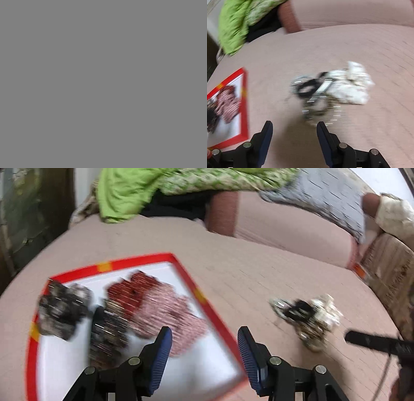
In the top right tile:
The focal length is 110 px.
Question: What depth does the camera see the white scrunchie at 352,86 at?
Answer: About 7.0 in from the camera.

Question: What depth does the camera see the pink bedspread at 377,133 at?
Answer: About 5.7 in from the camera.

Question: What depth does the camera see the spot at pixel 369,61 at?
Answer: About 9.6 in from the camera.

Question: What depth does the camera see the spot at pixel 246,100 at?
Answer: About 10.3 in from the camera.

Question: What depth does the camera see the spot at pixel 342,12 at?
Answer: About 15.6 in from the camera.

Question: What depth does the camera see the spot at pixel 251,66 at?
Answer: About 14.8 in from the camera.

